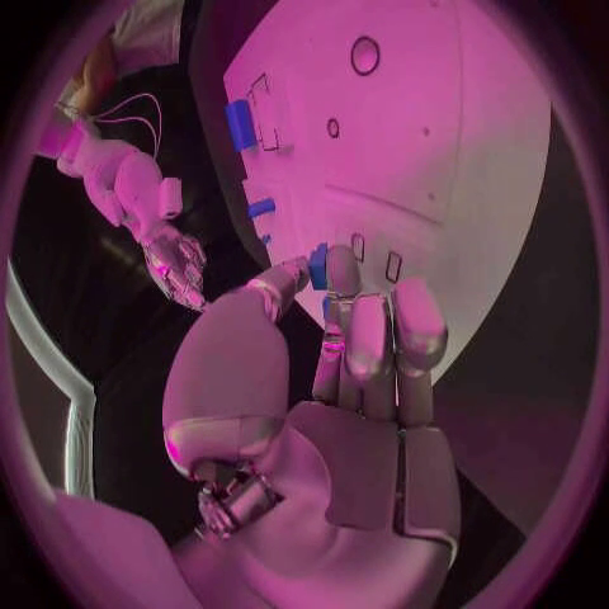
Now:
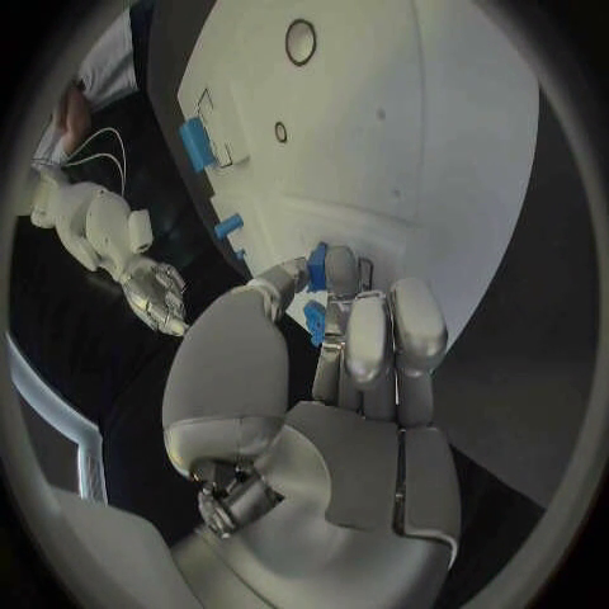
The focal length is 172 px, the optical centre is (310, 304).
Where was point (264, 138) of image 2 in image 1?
[314, 131]
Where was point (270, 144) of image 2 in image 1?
[321, 136]
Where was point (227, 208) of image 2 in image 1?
[261, 191]
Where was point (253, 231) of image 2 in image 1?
[283, 217]
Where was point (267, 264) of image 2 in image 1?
[290, 253]
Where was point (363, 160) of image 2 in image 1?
[406, 166]
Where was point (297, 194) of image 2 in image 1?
[339, 186]
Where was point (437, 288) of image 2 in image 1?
[456, 287]
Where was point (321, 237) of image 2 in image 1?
[356, 229]
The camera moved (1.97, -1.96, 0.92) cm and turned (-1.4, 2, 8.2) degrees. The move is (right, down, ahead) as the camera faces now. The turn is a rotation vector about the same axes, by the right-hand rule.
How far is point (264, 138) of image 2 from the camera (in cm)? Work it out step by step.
Match in image 1: (314, 131)
Lens distortion: too large to triangulate
Depth ≈ 11.9 cm
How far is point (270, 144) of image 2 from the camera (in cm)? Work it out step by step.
Match in image 1: (321, 136)
Lens distortion: too large to triangulate
Depth ≈ 11.7 cm
